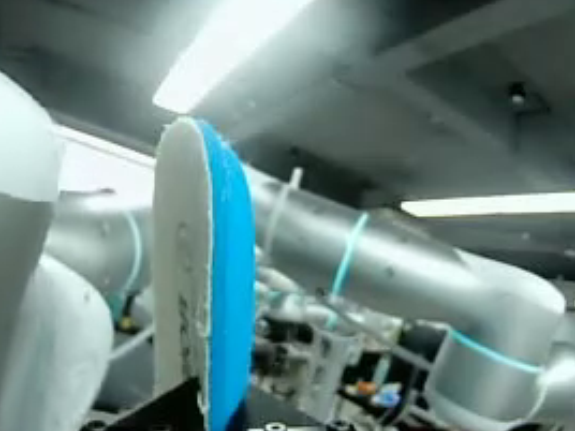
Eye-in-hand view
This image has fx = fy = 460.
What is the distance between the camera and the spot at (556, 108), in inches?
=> It's about 110.1 in away.
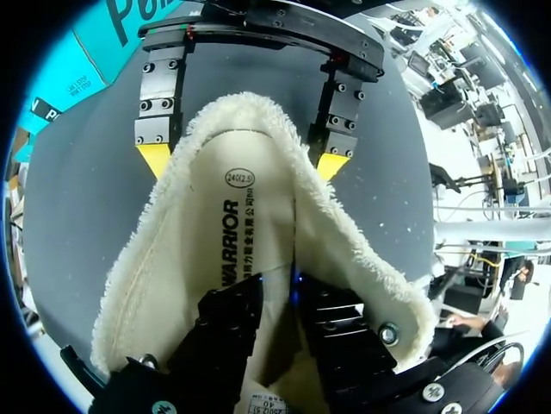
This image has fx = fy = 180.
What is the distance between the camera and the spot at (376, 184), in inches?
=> It's about 6.0 in away.
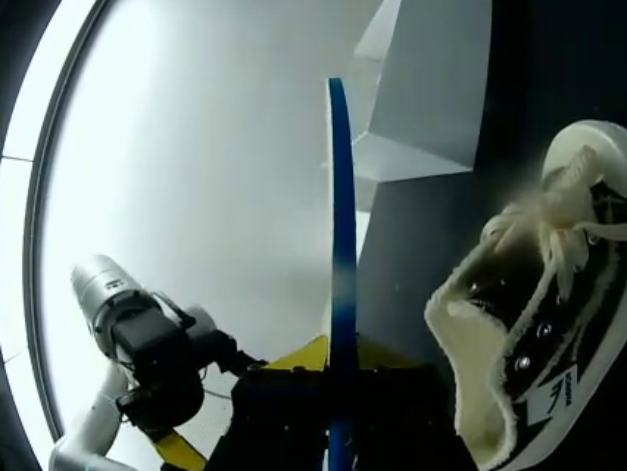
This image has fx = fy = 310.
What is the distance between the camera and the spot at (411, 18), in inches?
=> It's about 11.8 in away.
